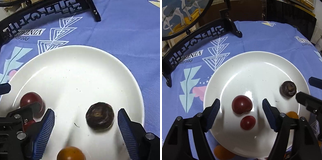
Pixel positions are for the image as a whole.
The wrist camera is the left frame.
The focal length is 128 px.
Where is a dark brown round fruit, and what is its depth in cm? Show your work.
Position in the image: (100, 116)
Endpoints: (86, 120), (114, 113)
Span in the image = sqrt((114 - 86)^2 + (120 - 113)^2) = 29 px
Real span ≈ 3.9 cm
Distance = focal length * real span / span in the image = 128 * 3.9 / 29 = 17.2 cm
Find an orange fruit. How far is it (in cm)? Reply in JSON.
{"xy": [71, 159], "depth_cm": 13.1}
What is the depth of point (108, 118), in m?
0.162
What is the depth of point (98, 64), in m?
0.225
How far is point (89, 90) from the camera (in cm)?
21.4
